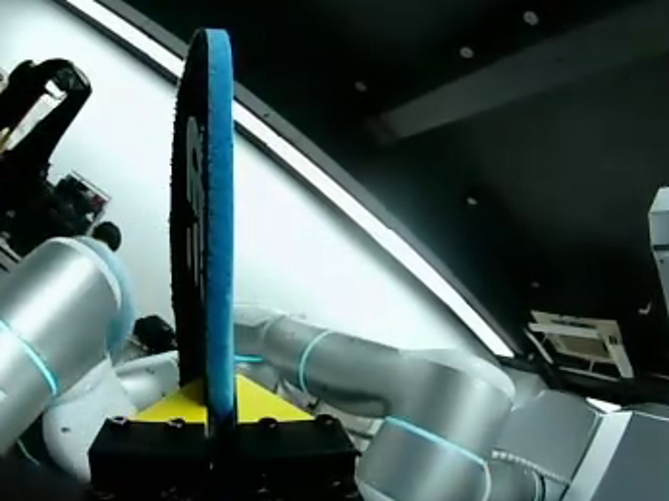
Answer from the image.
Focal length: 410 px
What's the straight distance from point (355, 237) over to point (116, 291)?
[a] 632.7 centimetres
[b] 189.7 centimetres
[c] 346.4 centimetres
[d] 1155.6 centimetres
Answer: c
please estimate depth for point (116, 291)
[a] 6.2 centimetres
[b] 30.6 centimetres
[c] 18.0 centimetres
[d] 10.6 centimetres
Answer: b
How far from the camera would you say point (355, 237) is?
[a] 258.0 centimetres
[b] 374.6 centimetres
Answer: b
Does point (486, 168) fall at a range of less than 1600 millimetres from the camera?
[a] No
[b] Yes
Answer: a
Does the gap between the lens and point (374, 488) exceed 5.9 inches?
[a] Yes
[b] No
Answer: a
